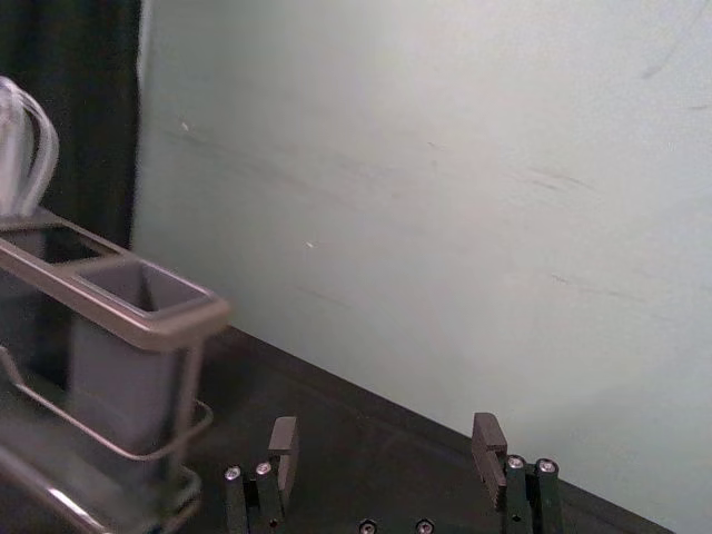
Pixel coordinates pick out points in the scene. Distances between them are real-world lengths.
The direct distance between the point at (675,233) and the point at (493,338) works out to 30 cm.
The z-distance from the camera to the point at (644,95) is 59 cm.
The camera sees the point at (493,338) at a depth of 74 cm.
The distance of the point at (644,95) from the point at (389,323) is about 52 cm.
